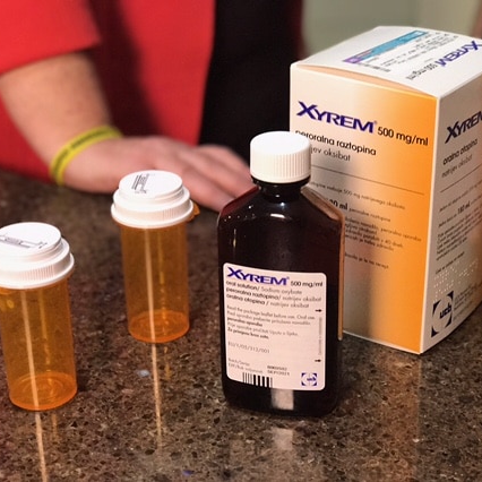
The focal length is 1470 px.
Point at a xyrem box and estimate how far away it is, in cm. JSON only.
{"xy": [410, 172], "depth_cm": 72.5}
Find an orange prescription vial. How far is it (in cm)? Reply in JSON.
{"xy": [32, 311], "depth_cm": 72.9}
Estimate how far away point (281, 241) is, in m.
0.686
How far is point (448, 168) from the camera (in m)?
0.731
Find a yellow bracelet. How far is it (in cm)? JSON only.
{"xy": [79, 148], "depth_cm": 93.8}
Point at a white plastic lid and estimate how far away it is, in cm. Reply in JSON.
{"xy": [26, 256], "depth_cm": 69.4}
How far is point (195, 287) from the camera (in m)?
0.842
